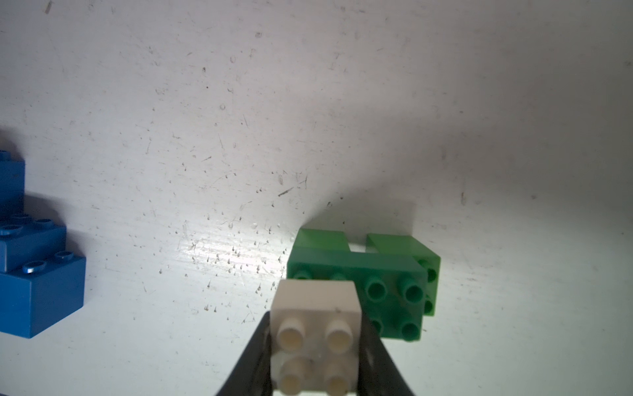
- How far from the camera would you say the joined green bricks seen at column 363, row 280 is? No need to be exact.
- I'd say 4 inches.
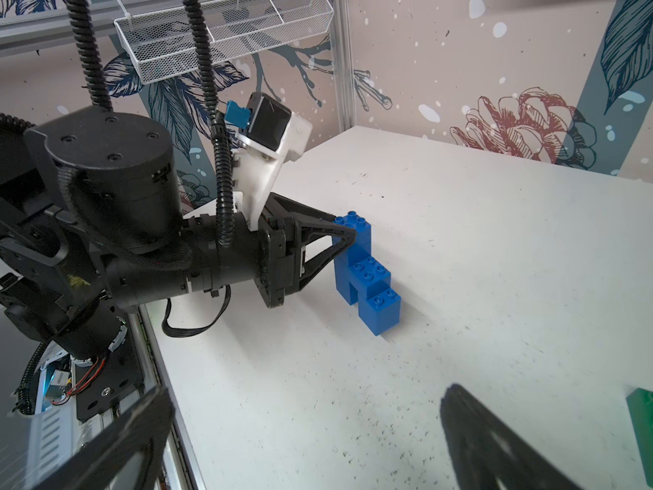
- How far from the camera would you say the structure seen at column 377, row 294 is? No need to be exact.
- I'd say 12 inches.
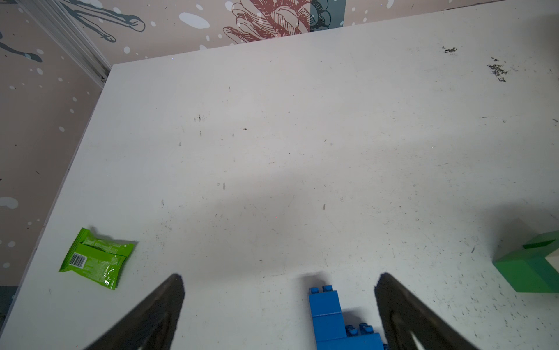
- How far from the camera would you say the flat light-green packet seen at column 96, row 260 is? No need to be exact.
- I'd say 10 inches.
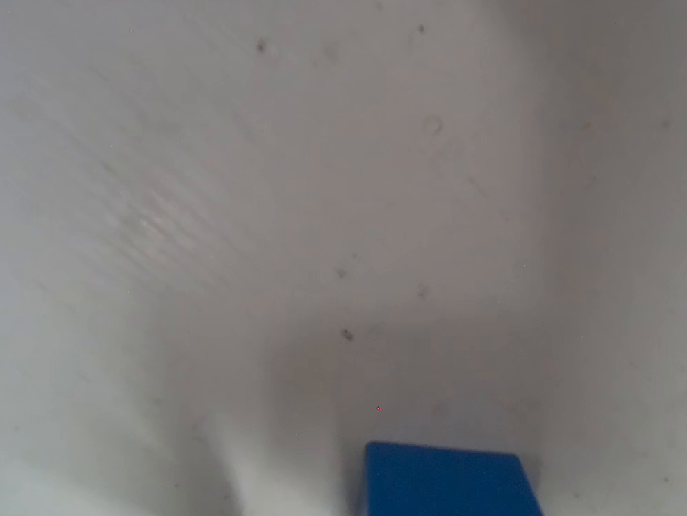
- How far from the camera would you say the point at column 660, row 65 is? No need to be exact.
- I'd say 3 inches.
